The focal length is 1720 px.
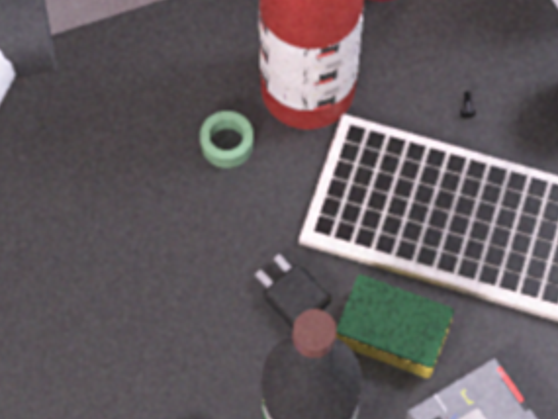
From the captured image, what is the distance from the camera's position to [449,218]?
5.053 feet

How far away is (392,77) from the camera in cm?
161.0

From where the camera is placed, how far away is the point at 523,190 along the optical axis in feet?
5.087

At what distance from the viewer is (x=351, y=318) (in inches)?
58.39

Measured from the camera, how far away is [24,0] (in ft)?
3.944

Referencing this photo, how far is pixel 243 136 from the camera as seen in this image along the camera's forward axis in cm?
157.8

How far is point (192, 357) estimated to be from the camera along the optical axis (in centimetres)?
150.4

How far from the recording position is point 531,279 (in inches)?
59.63
